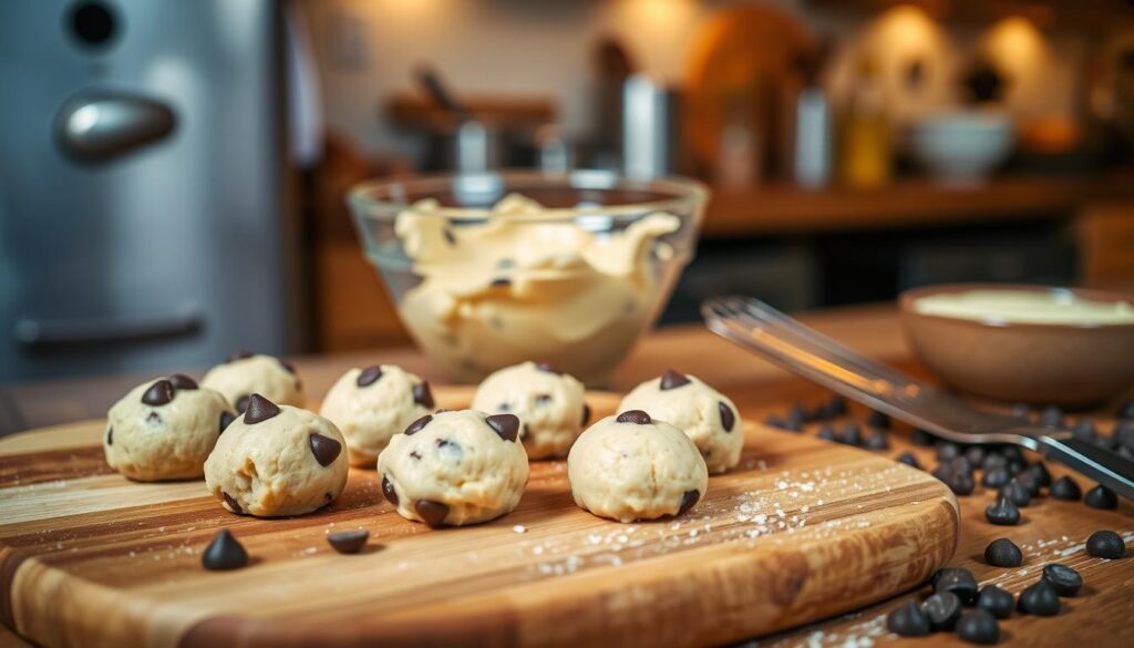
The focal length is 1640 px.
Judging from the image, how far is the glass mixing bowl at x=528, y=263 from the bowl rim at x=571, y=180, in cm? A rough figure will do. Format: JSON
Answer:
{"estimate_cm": 16}
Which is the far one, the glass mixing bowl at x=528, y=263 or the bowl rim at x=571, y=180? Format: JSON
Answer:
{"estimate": "bowl rim"}
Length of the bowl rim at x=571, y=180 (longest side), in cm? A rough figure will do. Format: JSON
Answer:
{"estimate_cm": 19}
